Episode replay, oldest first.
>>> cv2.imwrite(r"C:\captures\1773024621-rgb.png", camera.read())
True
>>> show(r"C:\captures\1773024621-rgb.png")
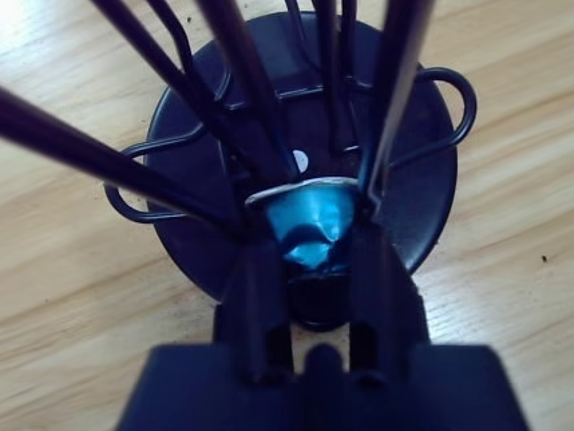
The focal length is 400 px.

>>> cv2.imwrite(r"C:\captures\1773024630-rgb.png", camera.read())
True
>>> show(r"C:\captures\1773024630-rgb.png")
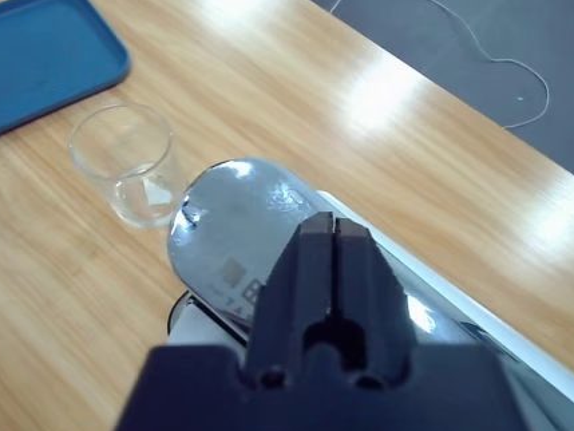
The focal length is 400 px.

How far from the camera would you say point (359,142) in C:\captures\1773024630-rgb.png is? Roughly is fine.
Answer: 17in
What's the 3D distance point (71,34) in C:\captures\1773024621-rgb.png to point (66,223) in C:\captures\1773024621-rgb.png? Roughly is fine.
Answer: 3in
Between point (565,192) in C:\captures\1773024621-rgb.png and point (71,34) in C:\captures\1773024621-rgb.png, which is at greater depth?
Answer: point (71,34) in C:\captures\1773024621-rgb.png
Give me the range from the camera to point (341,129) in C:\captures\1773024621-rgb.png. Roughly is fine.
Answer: 5in
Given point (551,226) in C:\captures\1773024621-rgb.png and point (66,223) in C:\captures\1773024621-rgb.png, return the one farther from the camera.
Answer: point (66,223) in C:\captures\1773024621-rgb.png
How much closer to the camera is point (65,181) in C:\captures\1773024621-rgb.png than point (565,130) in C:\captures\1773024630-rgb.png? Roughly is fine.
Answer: 50in
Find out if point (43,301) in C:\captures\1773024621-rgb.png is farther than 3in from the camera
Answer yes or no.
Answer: yes
